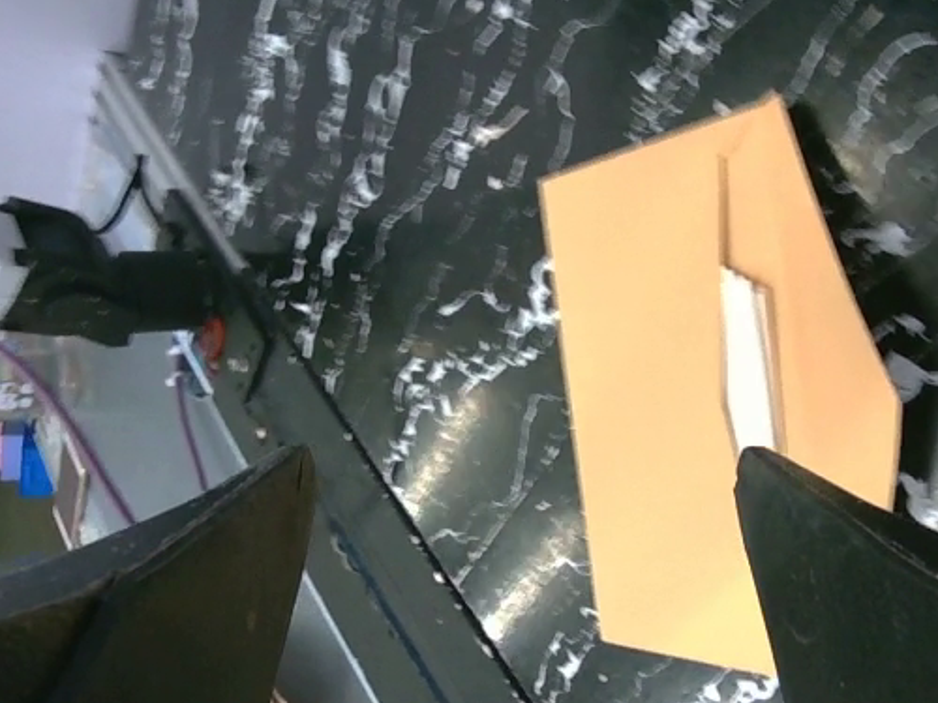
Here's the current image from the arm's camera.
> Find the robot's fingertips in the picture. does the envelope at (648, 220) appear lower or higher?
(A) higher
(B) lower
A
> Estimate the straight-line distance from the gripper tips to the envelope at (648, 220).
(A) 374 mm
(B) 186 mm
B
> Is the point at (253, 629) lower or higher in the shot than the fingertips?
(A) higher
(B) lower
B
